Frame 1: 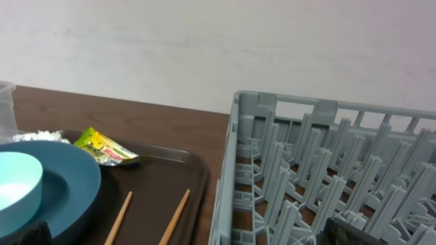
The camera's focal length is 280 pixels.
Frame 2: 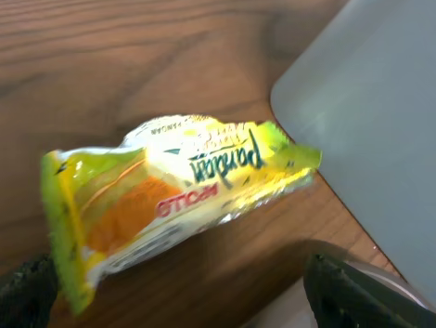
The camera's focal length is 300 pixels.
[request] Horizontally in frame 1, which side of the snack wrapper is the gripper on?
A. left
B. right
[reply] B.
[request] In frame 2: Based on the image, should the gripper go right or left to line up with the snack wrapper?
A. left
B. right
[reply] A.
